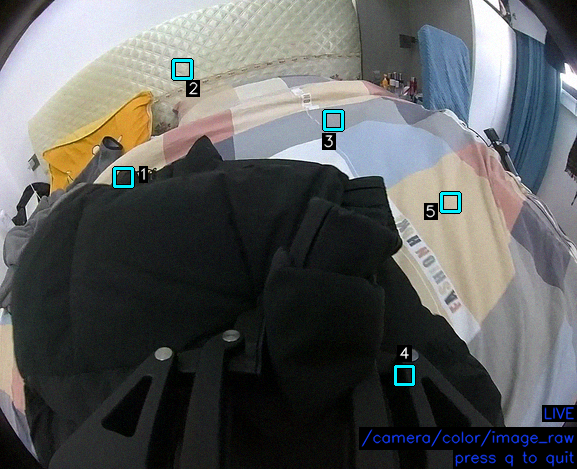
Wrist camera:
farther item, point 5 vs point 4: point 5
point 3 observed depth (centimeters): 43.2
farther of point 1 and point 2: point 2
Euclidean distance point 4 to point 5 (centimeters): 31.0
